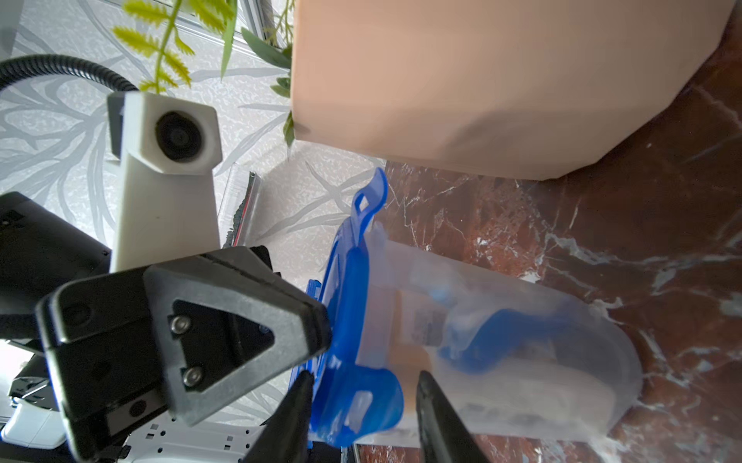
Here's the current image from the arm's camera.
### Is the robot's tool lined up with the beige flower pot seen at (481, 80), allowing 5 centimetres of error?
no

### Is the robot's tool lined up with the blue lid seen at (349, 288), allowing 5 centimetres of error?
yes

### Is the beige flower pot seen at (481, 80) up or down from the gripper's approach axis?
up

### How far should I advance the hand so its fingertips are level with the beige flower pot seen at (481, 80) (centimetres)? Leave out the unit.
6.8

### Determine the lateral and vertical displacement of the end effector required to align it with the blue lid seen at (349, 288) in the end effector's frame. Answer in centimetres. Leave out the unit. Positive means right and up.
[-0.5, 2.9]

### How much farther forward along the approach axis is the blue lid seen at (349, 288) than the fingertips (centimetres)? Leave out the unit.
1.2

